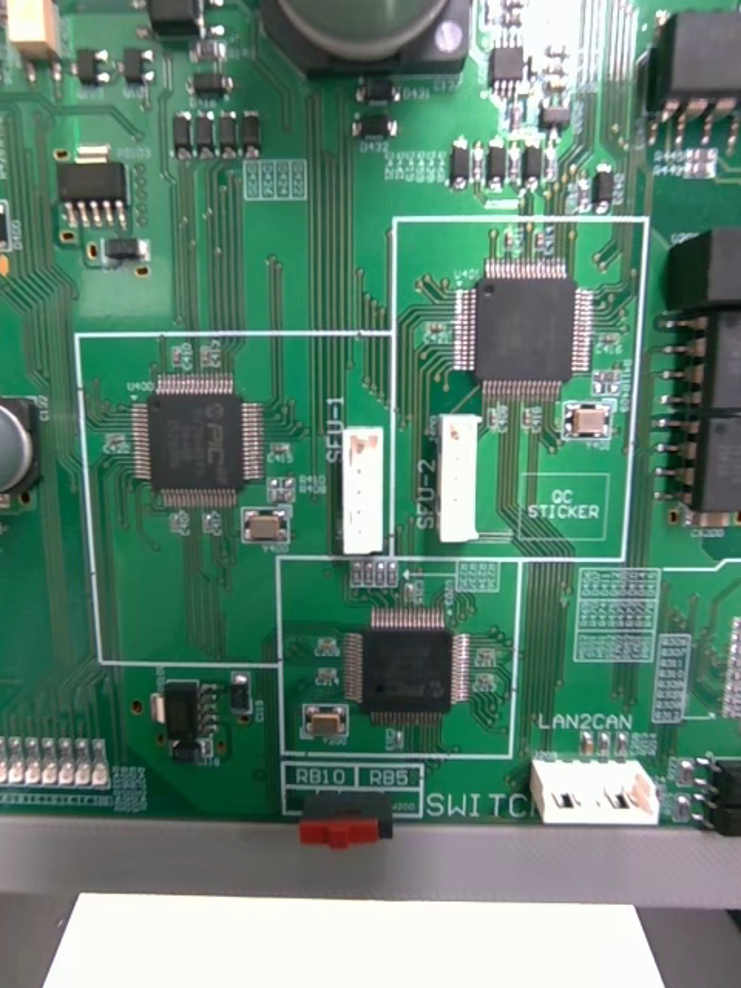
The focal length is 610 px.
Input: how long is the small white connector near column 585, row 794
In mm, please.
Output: 13 mm
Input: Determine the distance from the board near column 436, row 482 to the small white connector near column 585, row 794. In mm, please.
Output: 38 mm
